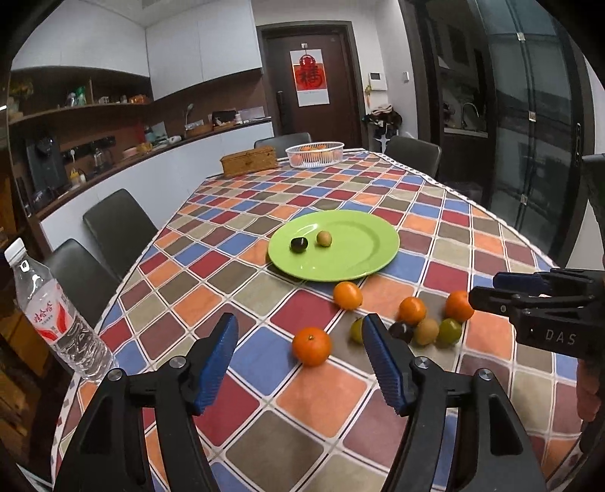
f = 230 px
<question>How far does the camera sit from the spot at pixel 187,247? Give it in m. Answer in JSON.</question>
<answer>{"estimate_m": 0.49}</answer>
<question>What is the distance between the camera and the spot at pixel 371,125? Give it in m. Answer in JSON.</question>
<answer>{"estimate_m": 2.04}</answer>
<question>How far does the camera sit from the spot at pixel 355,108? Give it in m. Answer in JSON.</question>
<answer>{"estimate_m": 2.10}</answer>
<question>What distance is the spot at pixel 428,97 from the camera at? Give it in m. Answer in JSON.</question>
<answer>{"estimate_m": 1.41}</answer>
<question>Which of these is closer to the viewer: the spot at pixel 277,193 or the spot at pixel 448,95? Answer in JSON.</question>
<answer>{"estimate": "spot at pixel 277,193"}</answer>
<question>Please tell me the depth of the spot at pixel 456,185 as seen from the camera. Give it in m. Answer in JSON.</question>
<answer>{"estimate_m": 1.90}</answer>
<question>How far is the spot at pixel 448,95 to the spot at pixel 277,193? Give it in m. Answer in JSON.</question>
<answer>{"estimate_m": 2.75}</answer>
